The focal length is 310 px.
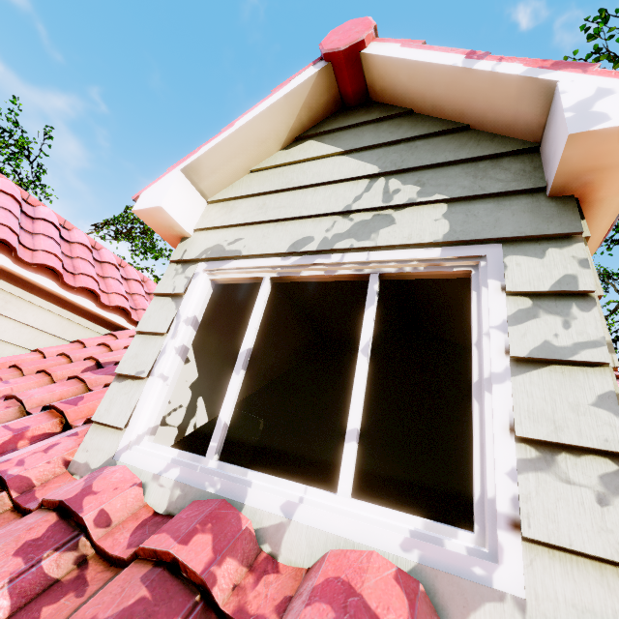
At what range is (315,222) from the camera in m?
1.69

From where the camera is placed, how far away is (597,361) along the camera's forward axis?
0.93 m

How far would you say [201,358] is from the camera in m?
2.14

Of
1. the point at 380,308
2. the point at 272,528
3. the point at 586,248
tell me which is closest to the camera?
the point at 272,528

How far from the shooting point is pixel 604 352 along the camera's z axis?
0.94 meters

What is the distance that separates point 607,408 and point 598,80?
3.69 ft

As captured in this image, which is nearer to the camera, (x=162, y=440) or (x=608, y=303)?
(x=162, y=440)

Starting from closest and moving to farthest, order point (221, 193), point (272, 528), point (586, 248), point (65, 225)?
point (272, 528) → point (586, 248) → point (221, 193) → point (65, 225)

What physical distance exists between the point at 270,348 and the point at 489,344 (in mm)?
2137

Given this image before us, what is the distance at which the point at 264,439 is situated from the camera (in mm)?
8633

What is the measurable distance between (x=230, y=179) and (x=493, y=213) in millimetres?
1651

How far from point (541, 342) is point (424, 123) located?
4.49 ft

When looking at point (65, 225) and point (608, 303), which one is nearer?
point (65, 225)

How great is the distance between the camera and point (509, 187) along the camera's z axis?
1.33m

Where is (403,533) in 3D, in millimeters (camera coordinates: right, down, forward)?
(282, 669, 925)

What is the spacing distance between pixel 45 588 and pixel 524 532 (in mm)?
1395

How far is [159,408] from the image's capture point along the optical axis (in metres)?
1.53

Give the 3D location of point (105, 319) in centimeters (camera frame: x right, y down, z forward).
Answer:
(-293, 15, 446)

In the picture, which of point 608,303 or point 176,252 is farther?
point 608,303

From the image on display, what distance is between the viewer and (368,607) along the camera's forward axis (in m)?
0.75

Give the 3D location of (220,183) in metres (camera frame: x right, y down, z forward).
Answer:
(-0.62, -0.87, 2.14)

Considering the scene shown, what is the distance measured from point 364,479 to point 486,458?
25.7 feet

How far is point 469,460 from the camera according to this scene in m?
6.22
